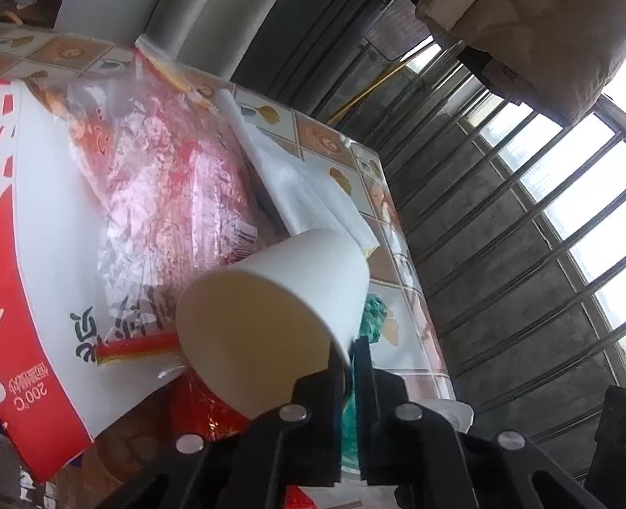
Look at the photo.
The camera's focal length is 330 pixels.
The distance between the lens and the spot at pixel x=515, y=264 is 81.6 cm.
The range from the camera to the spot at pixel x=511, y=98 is 71.3 cm.
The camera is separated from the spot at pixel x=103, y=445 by 11.4 cm.
